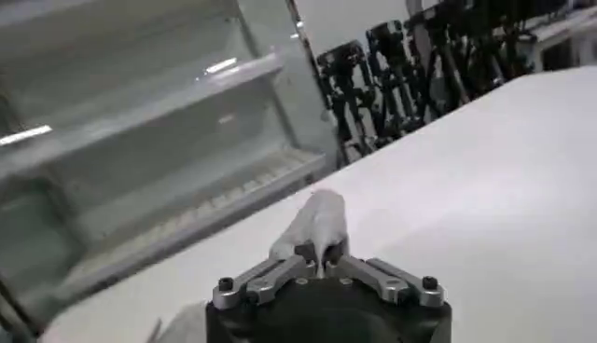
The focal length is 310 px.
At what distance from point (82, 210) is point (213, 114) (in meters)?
0.620

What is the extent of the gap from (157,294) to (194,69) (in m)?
1.027

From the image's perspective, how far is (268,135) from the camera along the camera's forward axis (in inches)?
53.88

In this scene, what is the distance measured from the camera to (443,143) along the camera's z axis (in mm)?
595

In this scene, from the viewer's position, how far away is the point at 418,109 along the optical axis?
4.819 ft

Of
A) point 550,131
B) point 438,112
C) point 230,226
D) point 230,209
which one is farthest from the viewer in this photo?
point 438,112

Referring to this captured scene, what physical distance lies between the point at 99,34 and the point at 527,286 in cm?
134.5

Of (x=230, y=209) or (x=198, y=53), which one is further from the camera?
(x=198, y=53)

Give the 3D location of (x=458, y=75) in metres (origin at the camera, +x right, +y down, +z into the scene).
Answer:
(0.703, -0.440, 1.352)

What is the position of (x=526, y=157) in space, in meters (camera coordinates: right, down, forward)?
(0.317, -0.026, 0.426)

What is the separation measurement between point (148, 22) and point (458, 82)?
130.1 centimetres

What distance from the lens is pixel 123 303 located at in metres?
0.484

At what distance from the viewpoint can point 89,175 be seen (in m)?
1.162

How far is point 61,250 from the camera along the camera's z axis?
1008 mm

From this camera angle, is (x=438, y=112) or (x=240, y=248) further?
(x=438, y=112)

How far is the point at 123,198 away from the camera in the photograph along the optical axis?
1211 millimetres

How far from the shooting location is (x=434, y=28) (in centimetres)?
136.6

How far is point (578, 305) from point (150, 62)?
1.368 m

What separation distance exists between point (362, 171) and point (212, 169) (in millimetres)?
849

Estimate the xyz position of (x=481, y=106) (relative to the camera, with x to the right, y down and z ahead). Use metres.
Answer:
(0.425, -0.160, 0.712)

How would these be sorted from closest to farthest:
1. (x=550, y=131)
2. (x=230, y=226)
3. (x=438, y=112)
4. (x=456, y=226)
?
1. (x=456, y=226)
2. (x=550, y=131)
3. (x=230, y=226)
4. (x=438, y=112)

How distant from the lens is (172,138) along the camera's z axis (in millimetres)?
1243

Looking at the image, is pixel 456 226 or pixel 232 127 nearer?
pixel 456 226
